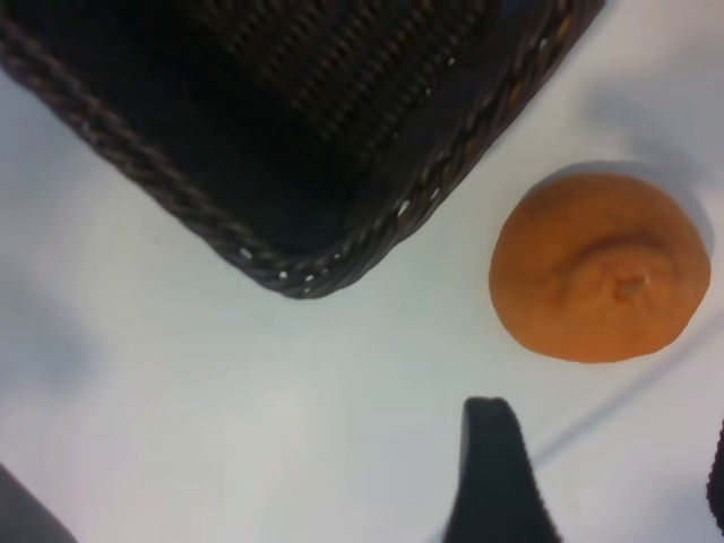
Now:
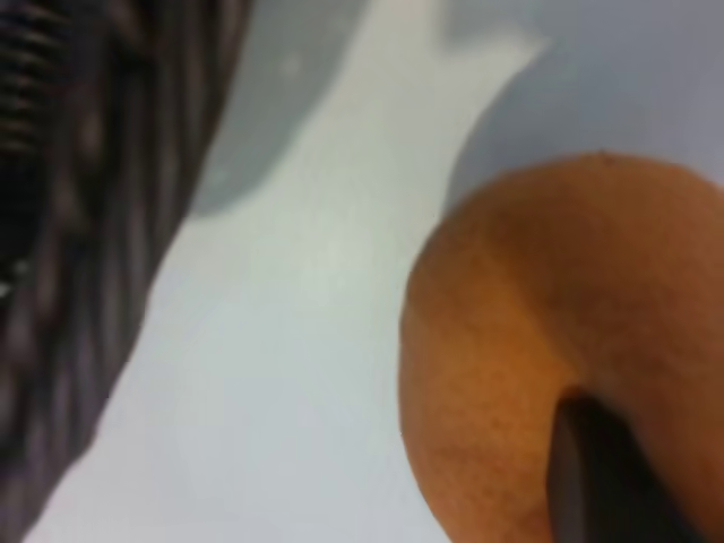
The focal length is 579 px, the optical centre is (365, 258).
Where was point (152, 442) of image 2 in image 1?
[353, 311]
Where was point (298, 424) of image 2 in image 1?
[433, 317]
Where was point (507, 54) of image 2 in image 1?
[578, 159]
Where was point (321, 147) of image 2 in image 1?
[494, 177]
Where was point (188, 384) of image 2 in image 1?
[388, 279]
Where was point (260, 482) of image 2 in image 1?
[400, 350]
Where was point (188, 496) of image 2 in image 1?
[357, 351]
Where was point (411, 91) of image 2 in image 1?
[537, 163]
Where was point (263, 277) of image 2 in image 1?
[446, 230]
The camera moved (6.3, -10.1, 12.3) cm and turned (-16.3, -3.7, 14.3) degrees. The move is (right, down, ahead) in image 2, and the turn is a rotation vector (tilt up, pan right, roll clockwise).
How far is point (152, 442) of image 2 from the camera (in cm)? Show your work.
In image 1: (353, 311)
Lens distortion: small
Without the rotation = (353, 311) rotated by (16.3, 3.7, -14.3) degrees = (383, 143)
Shift in y = 143 - 442 = -299 px
Pixels from centre = 143 - 258 = -115 px
Depth = (focal length · move down - pixels from centre · move ahead) / shift = (579 · (-10.1) - (-115) · 12.3) / (-299) = (-5847.9 - (-1414.5)) / (-299) = -4433.4 / (-299) = 14.8 cm
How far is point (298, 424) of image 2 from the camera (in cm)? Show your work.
In image 1: (433, 317)
Lens distortion: small
Without the rotation = (433, 317) rotated by (16.3, 3.7, -14.3) degrees = (464, 128)
Shift in y = 128 - 424 = -296 px
Pixels from centre = 128 - 258 = -130 px
Depth = (focal length · move down - pixels from centre · move ahead) / shift = (579 · (-10.1) - (-130) · 12.3) / (-296) = (-5847.9 - (-1599)) / (-296) = -4248.9 / (-296) = 14.4 cm
